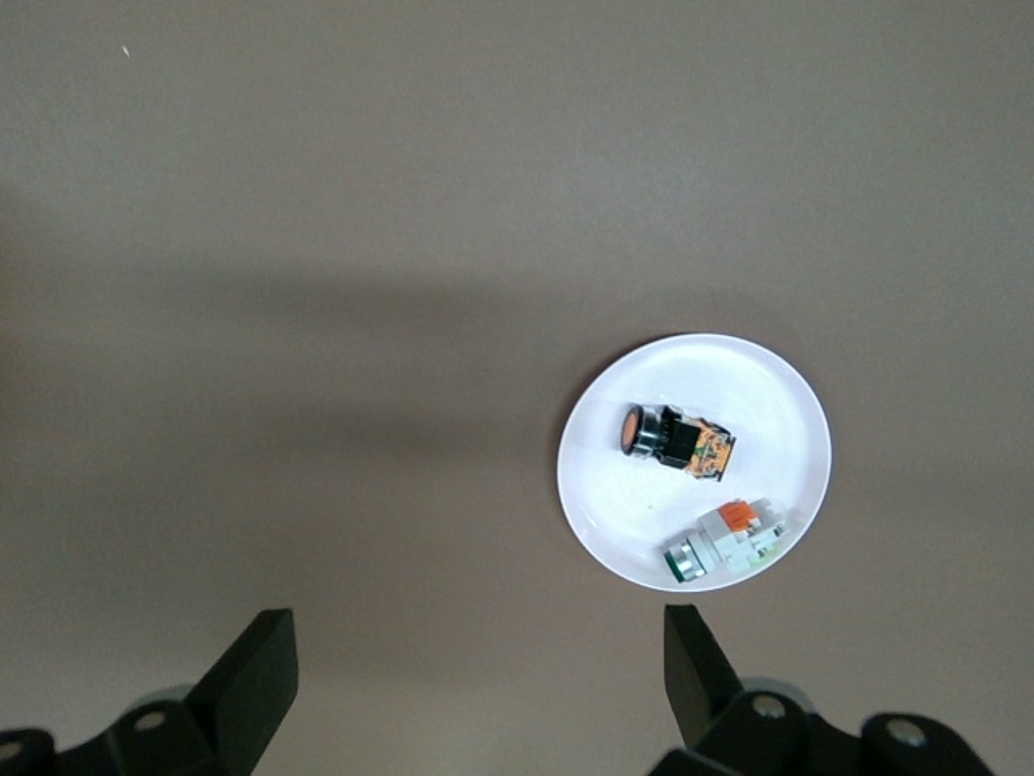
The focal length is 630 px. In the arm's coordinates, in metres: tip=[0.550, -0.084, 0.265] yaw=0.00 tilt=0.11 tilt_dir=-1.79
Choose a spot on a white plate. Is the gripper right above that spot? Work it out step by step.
White plate: pixel (630, 508)
Spot straight below the gripper: (509, 391)
Gap right in the picture: about 0.085 m
Gap up in the picture: about -0.084 m
Picture right, in the arm's axes = (cos(yaw), sin(yaw)) = (cos(0.00), sin(0.00)) = (1.000, 0.000)
Picture up, in the arm's axes = (-sin(yaw), cos(yaw)) = (0.000, 1.000)
Move = gap right * picture right + gap up * picture up = 0.085 * (1.000, 0.000) + (-0.084) * (0.000, 1.000) = (0.085, -0.084) m
Goal = tip + move = (0.550, -0.084) + (0.085, -0.084) = (0.635, -0.168) m
Length of the move = sqrt(0.085^2 + (-0.084)^2) = 0.120 m
Lined up (within 0.02 m)? 0.120 >= 0.02, so no
